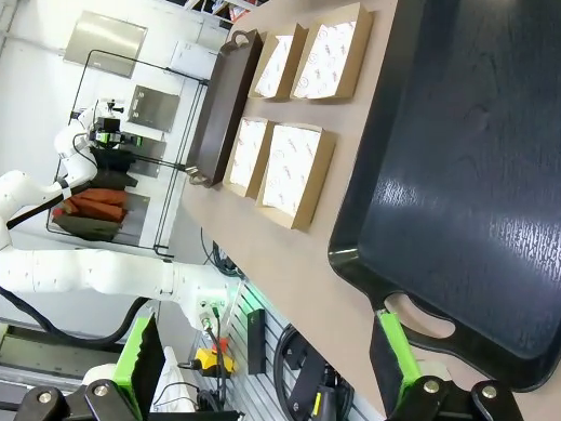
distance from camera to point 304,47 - 25.4 inches
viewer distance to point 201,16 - 152.2 inches
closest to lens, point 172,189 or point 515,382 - point 515,382
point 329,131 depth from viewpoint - 21.6 inches
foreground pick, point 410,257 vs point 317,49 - point 410,257
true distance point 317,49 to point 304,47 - 2.5 inches
